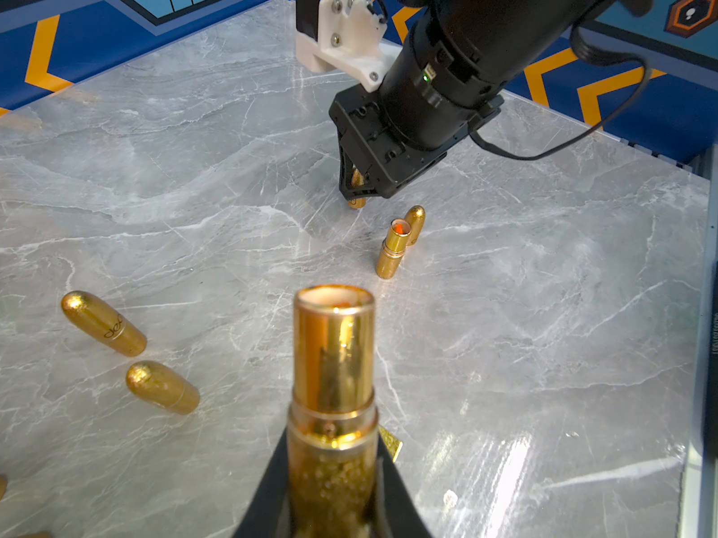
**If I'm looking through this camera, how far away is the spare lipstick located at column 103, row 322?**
171 mm

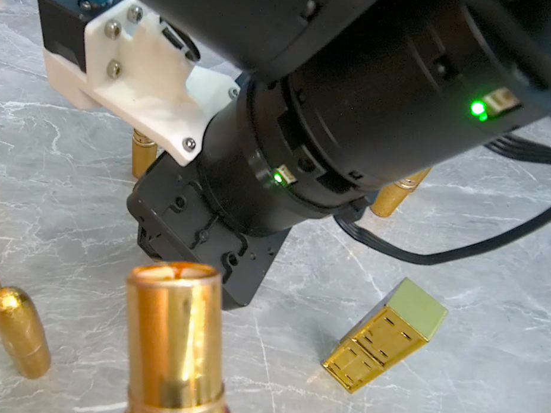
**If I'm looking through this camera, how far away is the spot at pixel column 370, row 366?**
231 mm

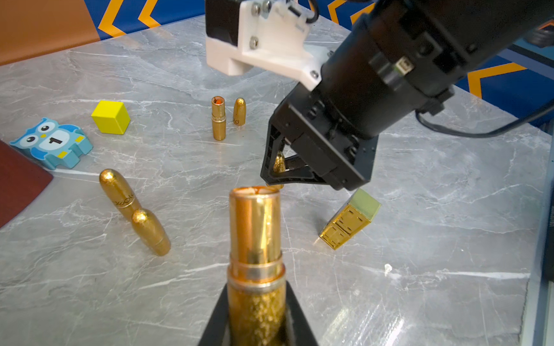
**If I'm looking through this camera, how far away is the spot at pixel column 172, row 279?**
200 mm

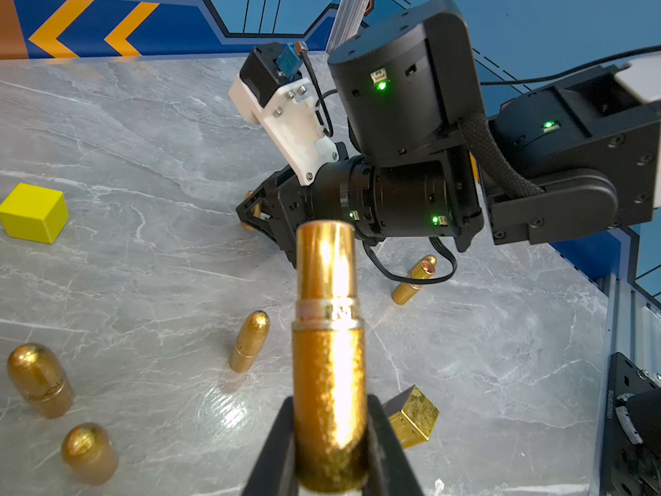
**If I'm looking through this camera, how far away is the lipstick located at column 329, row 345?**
74 mm

